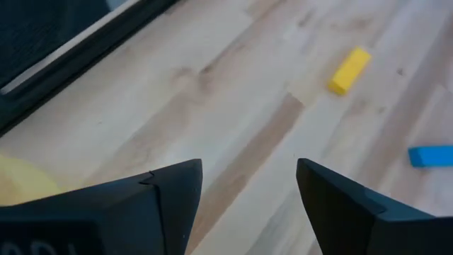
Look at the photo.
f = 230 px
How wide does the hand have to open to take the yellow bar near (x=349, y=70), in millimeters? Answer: 26 millimeters
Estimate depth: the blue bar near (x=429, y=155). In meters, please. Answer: 0.285 meters
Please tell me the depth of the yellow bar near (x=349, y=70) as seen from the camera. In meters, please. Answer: 0.304 meters
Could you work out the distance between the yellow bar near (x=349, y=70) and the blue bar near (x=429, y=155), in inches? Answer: 5.7 inches
